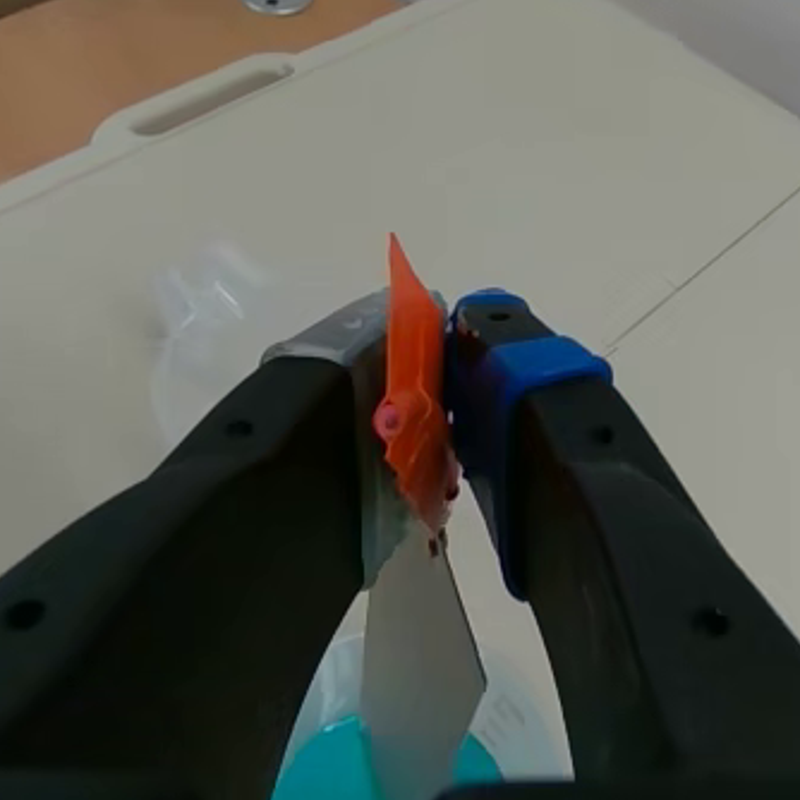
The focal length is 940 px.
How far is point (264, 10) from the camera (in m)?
0.950
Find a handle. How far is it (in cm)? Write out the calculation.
Location: (176, 106)
Edges: (92, 142), (288, 60)
Apparent size = √((288 − 92)² + (142 − 60)²) = 212 px
Actual size ≈ 12.7 cm
Depth = focal length × actual size / apparent size = 940 × 12.7 / 212 = 56.3 cm
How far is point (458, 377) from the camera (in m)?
0.119
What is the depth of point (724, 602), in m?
0.068
